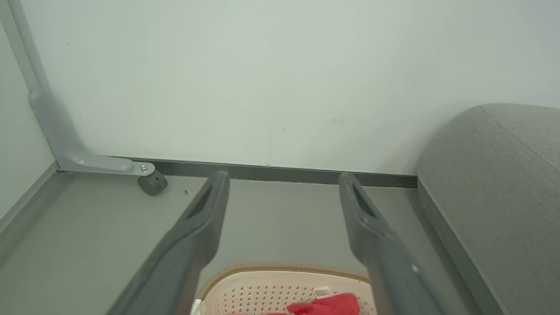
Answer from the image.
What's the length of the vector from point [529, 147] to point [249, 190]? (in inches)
23.7
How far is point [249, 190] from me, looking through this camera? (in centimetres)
75.1
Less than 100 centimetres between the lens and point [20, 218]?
yes
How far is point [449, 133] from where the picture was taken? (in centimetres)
63.8
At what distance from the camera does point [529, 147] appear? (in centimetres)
47.6
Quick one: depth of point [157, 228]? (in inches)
24.3
